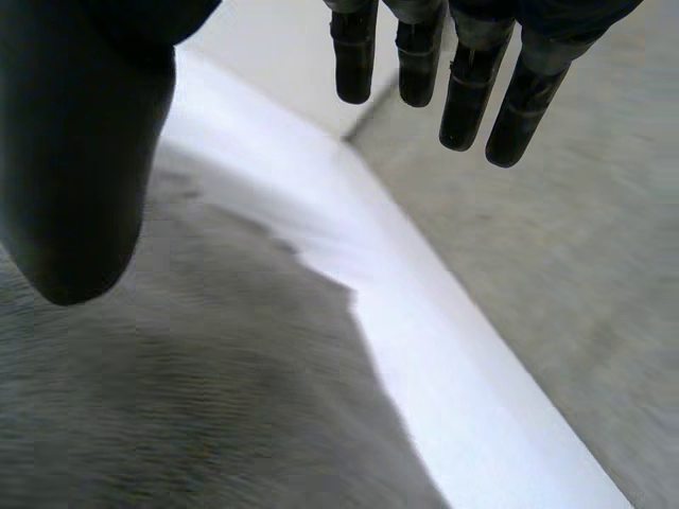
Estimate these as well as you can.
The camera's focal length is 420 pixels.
(1) If you measured from the camera, would the surface at (x=519, y=252) or the surface at (x=623, y=429) be closer?
a. the surface at (x=623, y=429) b. the surface at (x=519, y=252)
Solution: a
(2) How far into the scene is the surface at (x=643, y=109), counting from the camera?
a. 55.0 centimeters b. 111.3 centimeters
Solution: a
(3) In terms of depth, which comes first from the camera: the surface at (x=473, y=174) or the surface at (x=365, y=235)?
a. the surface at (x=365, y=235) b. the surface at (x=473, y=174)
Solution: a
